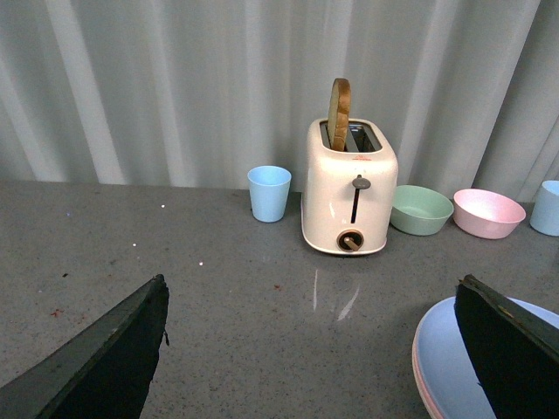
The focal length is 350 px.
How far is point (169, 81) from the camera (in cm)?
61.8
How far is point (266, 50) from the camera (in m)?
0.606
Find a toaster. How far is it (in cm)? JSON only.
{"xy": [350, 183], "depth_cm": 48.6}
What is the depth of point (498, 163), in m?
0.699
